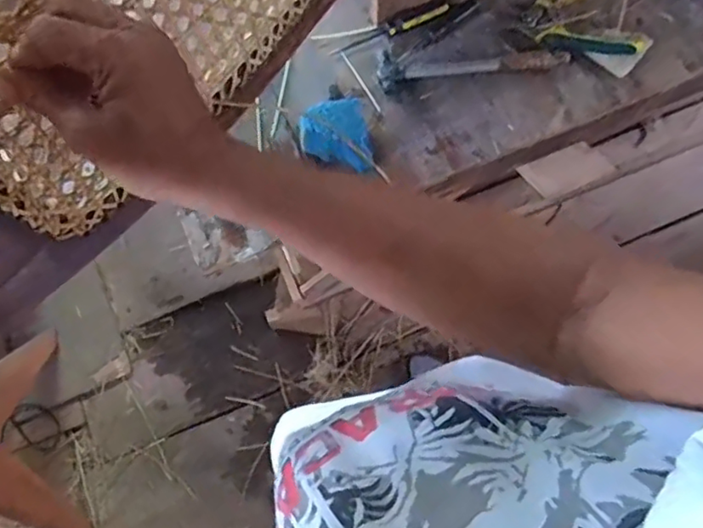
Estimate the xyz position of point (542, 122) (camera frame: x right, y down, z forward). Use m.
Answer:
(0.231, -0.174, 0.734)

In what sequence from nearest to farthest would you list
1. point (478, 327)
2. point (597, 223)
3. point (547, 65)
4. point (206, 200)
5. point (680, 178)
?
point (206, 200)
point (478, 327)
point (547, 65)
point (680, 178)
point (597, 223)

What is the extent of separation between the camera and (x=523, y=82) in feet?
2.425

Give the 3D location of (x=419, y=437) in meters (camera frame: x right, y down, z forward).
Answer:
(0.040, 0.104, 0.370)

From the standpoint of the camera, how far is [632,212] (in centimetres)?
174.3

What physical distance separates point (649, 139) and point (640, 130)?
0.211 ft

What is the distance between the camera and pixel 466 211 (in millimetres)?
342

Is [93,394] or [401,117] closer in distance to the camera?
[401,117]

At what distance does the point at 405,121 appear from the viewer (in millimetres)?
739

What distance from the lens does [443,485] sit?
32.7cm

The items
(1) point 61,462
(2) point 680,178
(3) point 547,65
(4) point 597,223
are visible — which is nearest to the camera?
(3) point 547,65

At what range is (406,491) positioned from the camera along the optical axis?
1.088 ft

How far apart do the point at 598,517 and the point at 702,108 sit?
1410 mm

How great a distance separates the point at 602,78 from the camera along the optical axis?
2.465 ft

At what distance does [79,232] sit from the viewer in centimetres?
41.7

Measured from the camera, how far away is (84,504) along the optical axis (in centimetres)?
125.8

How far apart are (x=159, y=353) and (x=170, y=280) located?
168 mm

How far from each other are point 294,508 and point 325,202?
196 mm

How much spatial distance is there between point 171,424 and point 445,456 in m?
1.091

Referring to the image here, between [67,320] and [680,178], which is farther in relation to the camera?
[680,178]

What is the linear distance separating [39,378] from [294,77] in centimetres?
94.6

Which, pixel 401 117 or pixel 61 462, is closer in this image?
pixel 401 117

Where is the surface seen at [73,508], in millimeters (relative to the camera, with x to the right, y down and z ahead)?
(-592, 517, 1251)
